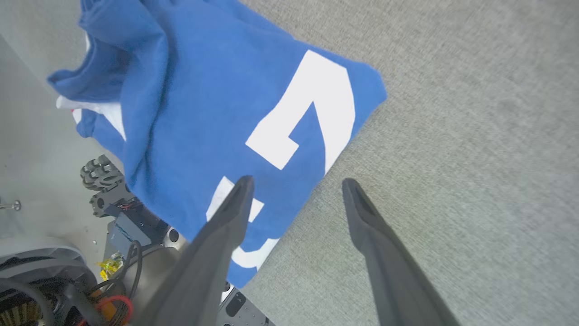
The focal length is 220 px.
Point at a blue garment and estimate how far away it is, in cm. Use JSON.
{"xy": [197, 66], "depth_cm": 14.3}
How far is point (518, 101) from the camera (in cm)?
10.9
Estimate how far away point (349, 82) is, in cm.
11.9
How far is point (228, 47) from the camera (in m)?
0.137
